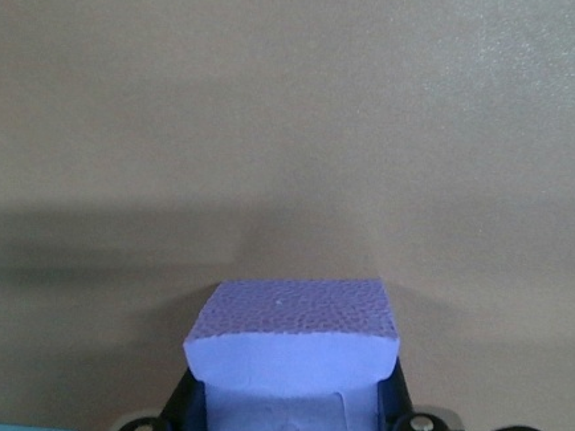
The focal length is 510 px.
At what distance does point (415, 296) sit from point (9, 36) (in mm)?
178

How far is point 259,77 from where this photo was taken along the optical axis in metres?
0.185

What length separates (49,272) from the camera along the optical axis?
20.5 cm

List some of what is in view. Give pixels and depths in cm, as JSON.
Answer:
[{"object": "purple block", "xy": [292, 383], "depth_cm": 13.5}]

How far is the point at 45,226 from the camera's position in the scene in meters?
0.202

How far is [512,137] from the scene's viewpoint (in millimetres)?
181

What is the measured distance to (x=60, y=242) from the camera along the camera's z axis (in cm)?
20.3

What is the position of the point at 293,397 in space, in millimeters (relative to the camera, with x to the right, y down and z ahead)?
(2, 47, 136)

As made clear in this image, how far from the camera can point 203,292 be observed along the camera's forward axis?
0.658ft

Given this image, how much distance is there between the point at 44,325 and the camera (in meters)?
0.209

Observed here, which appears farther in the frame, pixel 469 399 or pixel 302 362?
pixel 469 399

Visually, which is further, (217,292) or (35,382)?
(35,382)

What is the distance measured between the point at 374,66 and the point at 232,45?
0.052 metres

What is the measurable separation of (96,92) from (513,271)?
6.65 inches

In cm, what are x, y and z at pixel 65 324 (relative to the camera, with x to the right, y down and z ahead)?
(-8.6, 4.2, 20.8)

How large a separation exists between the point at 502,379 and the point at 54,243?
0.592 feet

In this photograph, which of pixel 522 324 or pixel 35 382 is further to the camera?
pixel 35 382

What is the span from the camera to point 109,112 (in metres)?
0.192
